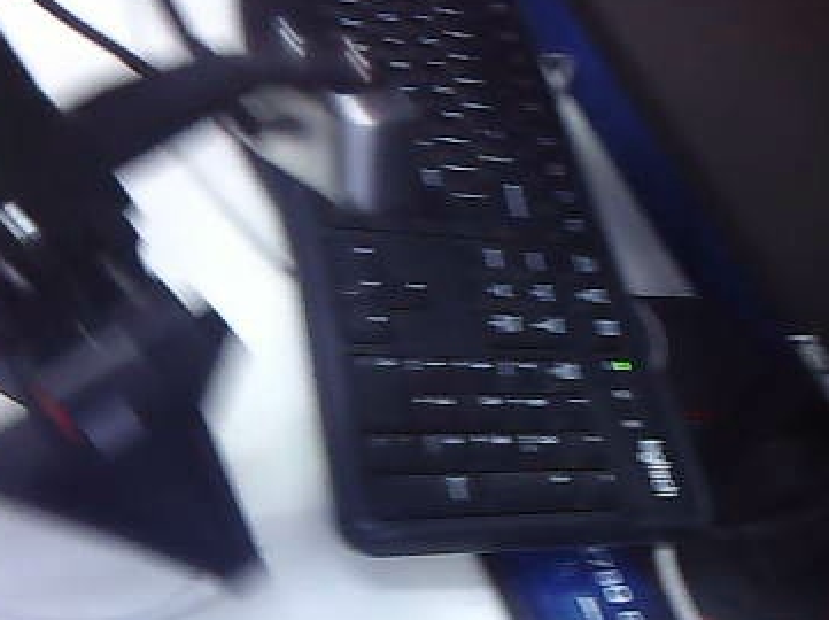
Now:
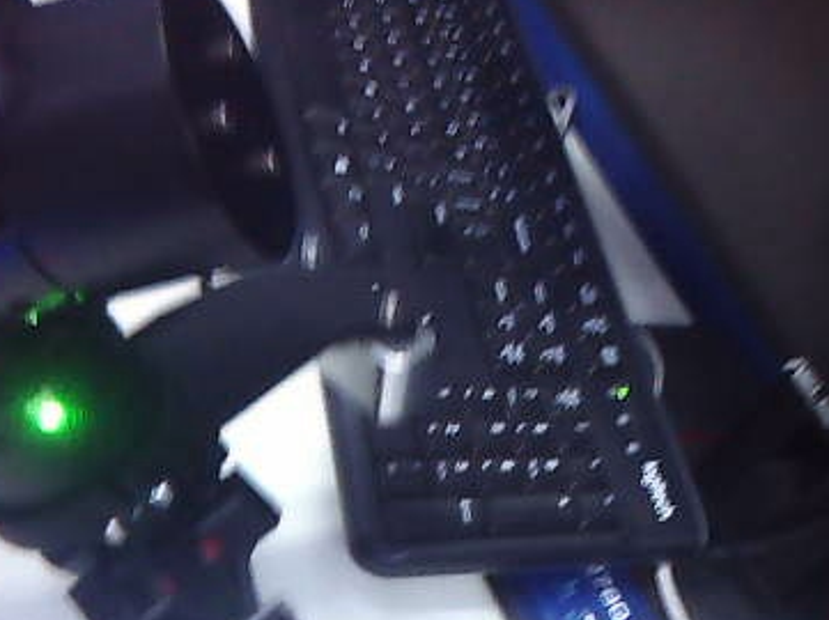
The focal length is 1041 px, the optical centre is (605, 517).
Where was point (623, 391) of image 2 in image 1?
[623, 365]
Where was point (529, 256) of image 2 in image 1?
[522, 222]
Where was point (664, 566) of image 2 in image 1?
[666, 547]
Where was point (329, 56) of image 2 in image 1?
[314, 11]
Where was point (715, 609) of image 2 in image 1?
[718, 592]
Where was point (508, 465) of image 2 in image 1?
[502, 440]
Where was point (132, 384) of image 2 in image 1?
moved
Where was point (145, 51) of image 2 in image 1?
moved
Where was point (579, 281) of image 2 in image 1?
[576, 249]
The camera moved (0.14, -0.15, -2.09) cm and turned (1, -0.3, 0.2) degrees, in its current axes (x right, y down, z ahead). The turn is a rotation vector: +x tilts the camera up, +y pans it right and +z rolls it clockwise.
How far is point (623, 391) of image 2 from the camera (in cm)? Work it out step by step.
In image 1: (623, 365)
Lens distortion: small
With the camera's turn undone = (623, 365) rotated by (-1, 0.3, -0.2) degrees = (628, 383)
Disparity in y = 383 - 391 = -8 px, too small to triangulate
Depth ~ 47.7 cm
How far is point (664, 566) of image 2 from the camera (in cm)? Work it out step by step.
In image 1: (666, 547)
Lens distortion: small
With the camera's turn undone = (666, 547) rotated by (-1, 0.3, -0.2) degrees = (672, 565)
Disparity in x = 672 - 664 = 8 px, too small to triangulate
Depth ~ 44.7 cm
